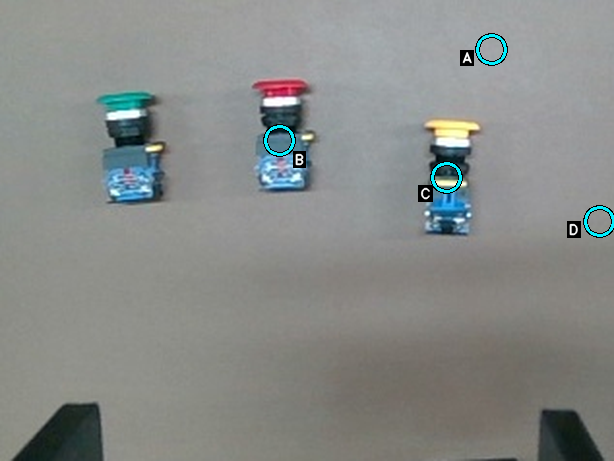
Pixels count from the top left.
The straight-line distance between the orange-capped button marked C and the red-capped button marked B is 0.12 m.
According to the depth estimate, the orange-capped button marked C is 0.51 m from the camera.
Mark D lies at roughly 0.53 m from the camera.
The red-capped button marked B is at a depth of 0.53 m.
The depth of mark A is 0.53 m.
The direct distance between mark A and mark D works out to 0.15 m.
